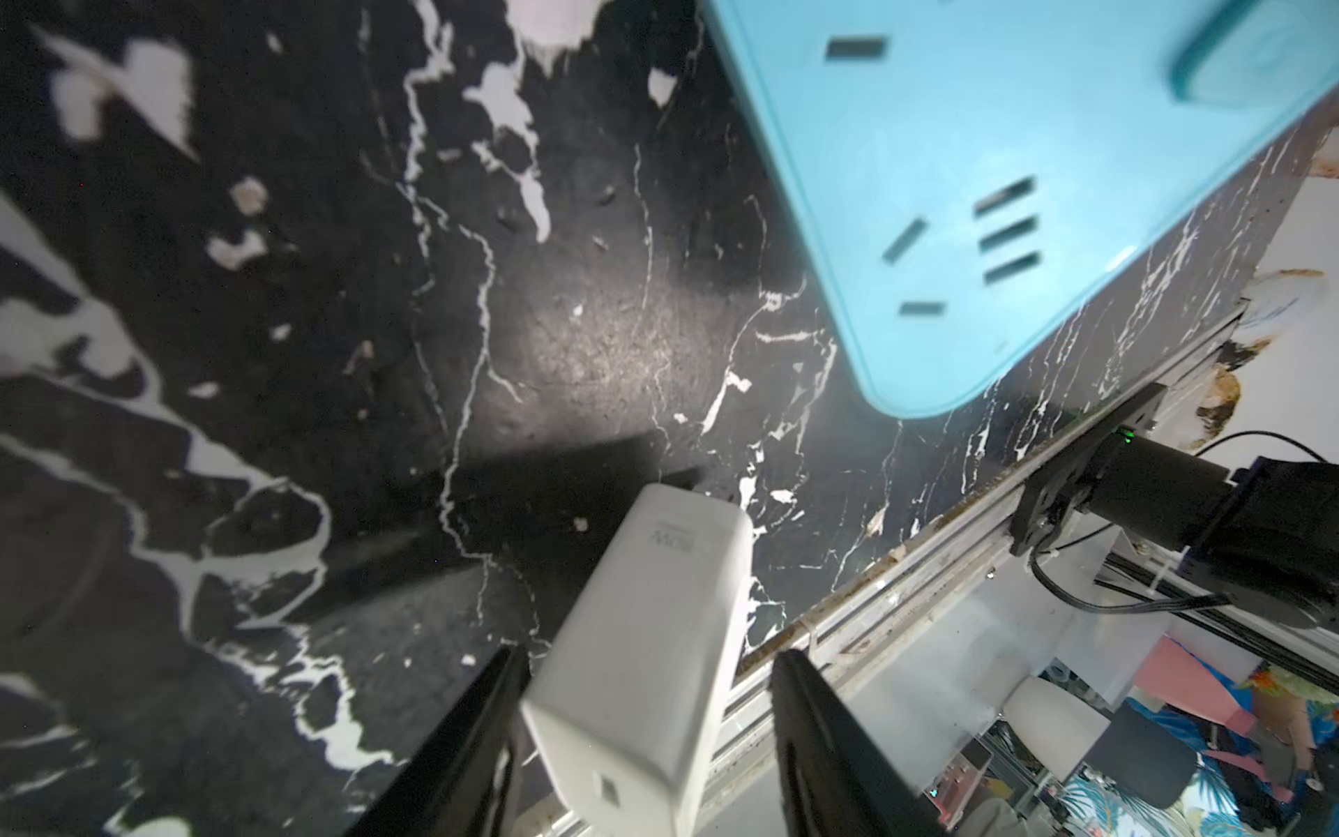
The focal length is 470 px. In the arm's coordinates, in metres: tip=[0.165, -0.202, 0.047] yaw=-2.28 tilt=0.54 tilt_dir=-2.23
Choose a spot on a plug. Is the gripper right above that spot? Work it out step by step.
Plug: pixel (653, 653)
Where the gripper would land: (655, 674)
Offset right in the image: about -0.001 m
Offset up in the image: about 0.007 m
Image right, in the arm's axes = (cos(yaw), sin(yaw)) = (cos(-2.28), sin(-2.28)) = (-0.651, -0.759)
Image up, in the arm's axes = (-sin(yaw), cos(yaw)) = (0.759, -0.651)
Move = offset right * image right + offset up * image up = -0.001 * (-0.651, -0.759) + 0.007 * (0.759, -0.651) = (0.006, -0.004) m
New position = tip + move = (0.165, -0.202) + (0.006, -0.004) = (0.171, -0.206) m
Distance to move = sqrt(0.006^2 + (-0.004)^2) = 0.007 m
Lined up (within 0.02 m)? 0.007 < 0.02, so yes
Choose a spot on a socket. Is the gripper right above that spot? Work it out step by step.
Socket: pixel (978, 182)
Where the gripper would land: (655, 674)
Offset right in the image: about 0.048 m
Offset up in the image: about 0.085 m
Image right, in the arm's axes = (cos(yaw), sin(yaw)) = (cos(-2.28), sin(-2.28)) = (-0.651, -0.759)
Image up, in the arm's axes = (-sin(yaw), cos(yaw)) = (0.759, -0.651)
Move = offset right * image right + offset up * image up = 0.048 * (-0.651, -0.759) + 0.085 * (0.759, -0.651) = (0.033, -0.092) m
New position = tip + move = (0.165, -0.202) + (0.033, -0.092) = (0.198, -0.294) m
Distance to move = sqrt(0.033^2 + (-0.092)^2) = 0.098 m
Lined up (within 0.02 m)? 0.098 >= 0.02, so no
